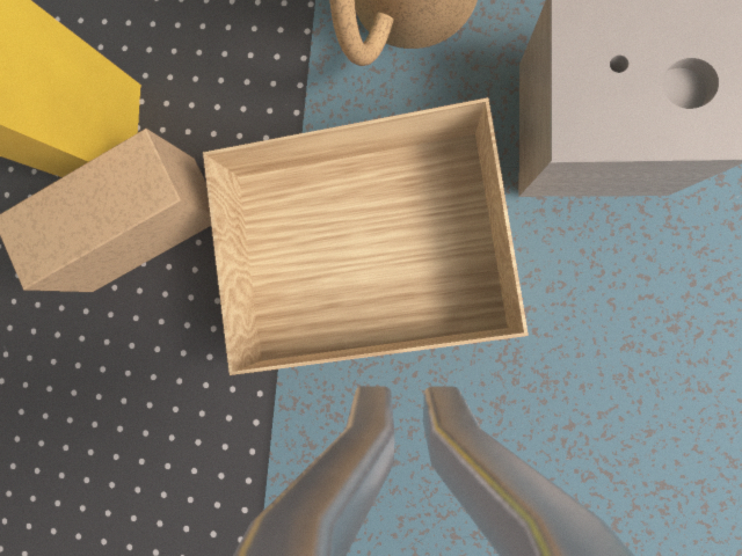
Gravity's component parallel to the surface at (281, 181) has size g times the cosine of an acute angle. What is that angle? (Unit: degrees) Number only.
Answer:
90
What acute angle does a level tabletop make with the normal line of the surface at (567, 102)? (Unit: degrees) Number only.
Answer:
90
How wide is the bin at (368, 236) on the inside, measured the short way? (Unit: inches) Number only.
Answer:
4.3
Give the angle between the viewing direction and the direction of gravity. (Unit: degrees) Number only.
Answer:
7
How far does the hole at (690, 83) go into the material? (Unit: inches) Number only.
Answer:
0.3
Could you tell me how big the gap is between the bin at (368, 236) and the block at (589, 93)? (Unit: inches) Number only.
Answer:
0.7
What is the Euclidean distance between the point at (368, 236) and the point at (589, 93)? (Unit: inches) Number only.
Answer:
5.0
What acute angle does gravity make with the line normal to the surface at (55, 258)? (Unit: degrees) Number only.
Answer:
0
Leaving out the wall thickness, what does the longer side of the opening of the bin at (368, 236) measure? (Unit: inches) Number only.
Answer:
5.5
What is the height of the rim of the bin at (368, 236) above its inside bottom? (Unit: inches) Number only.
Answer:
1.6
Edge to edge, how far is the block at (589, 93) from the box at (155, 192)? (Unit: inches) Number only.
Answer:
6.8
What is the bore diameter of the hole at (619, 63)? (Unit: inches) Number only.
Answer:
0.3
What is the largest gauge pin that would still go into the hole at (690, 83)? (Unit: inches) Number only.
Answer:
0.8
